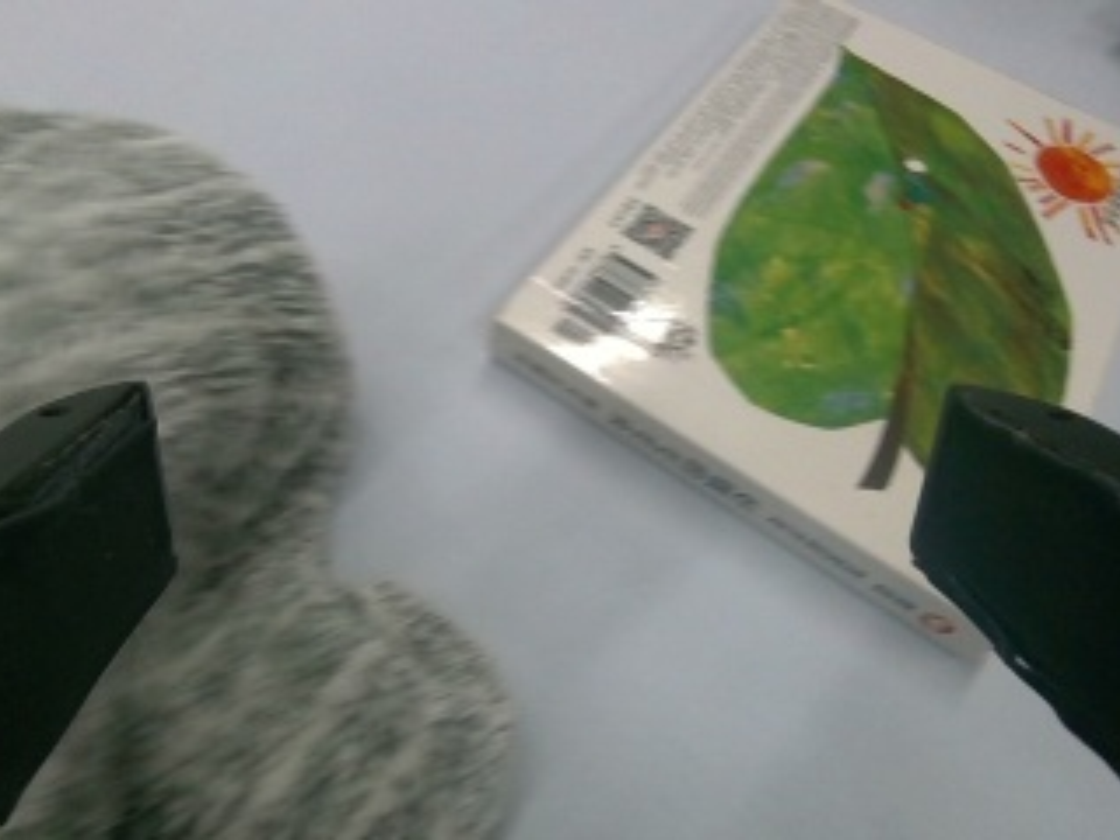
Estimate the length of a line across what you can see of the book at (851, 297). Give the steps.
Actual span ≈ 12.5 cm
Edge pixels: (617, 180), (1074, 408)
Apparent span = sqrt((1074 - 617)^2 + (408 - 180)^2) = 511 px
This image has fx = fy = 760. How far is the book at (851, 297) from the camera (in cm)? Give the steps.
Depth = focal length * actual span / apparent span = 760 * 12.5 / 511 = 18.6 cm
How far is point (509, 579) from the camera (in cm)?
16.9
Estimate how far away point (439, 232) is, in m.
0.212
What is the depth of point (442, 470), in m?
0.180
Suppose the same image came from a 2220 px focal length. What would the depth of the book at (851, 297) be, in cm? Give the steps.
Depth = focal length * actual span / apparent span = 2220 * 12.5 / 511 = 54.3 cm
